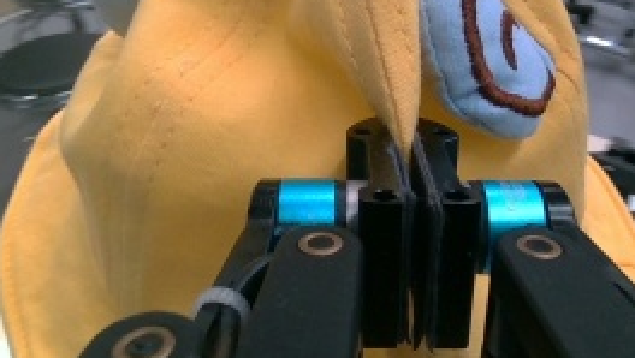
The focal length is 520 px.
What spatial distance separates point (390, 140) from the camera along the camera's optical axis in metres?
0.11

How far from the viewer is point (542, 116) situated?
0.468 feet

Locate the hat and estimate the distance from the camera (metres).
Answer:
(258, 66), 0.142 metres

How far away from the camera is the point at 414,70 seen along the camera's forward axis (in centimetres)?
11.1

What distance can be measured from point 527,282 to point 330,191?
0.04 metres

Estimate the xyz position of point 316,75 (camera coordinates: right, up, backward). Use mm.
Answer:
(0, 28, -138)

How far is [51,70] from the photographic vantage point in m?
1.23

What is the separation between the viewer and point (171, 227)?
5.59 inches

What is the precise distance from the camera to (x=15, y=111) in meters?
1.83

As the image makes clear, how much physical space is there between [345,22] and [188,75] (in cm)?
4.7

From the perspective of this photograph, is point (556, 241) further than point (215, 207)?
No

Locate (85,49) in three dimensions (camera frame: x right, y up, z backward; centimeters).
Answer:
(-57.4, 32.4, -130.3)

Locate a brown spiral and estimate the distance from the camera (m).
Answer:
(484,30), 0.133 m

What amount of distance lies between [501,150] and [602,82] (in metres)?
2.17

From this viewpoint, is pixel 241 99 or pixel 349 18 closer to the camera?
pixel 349 18

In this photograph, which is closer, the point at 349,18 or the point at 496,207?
the point at 496,207

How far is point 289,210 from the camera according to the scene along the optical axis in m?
0.09

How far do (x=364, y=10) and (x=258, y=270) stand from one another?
6.4 centimetres

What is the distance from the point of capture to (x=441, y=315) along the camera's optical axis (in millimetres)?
86
